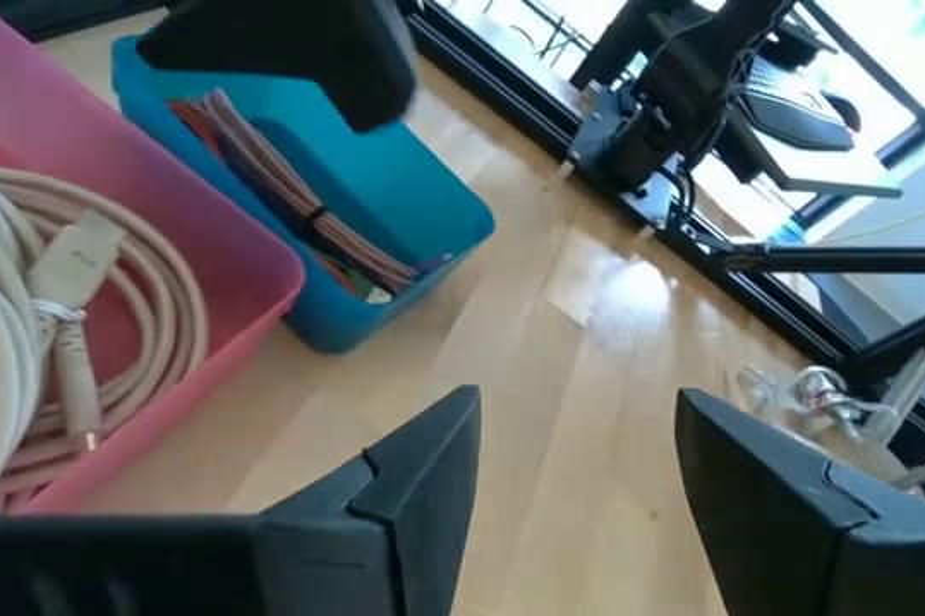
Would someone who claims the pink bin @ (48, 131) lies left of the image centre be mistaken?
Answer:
no
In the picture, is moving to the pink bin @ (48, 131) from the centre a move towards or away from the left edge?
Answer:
towards
